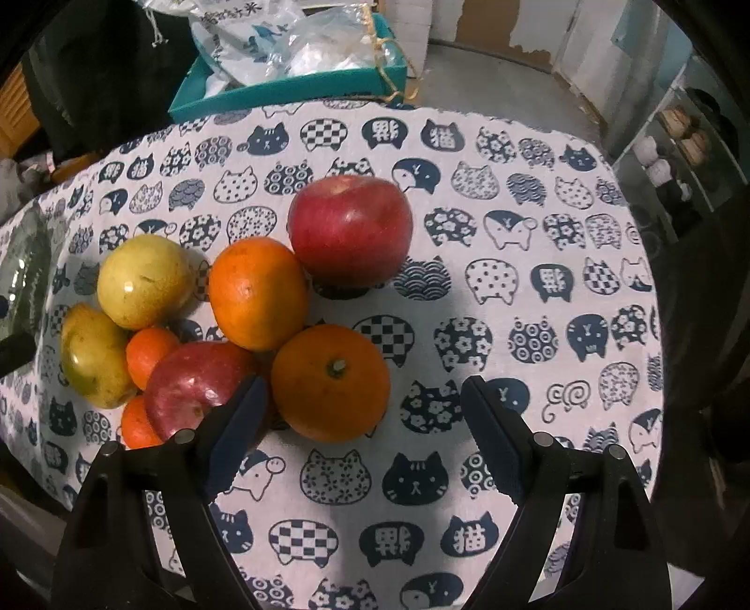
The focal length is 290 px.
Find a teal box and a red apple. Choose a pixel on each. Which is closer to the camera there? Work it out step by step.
Teal box: pixel (363, 81), depth ≈ 30.2 cm
Red apple: pixel (350, 225), depth ≈ 13.9 cm
Depths: 13.9 < 30.2
Answer: red apple
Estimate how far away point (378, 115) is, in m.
0.216
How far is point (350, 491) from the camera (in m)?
0.146
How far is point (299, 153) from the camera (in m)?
0.220
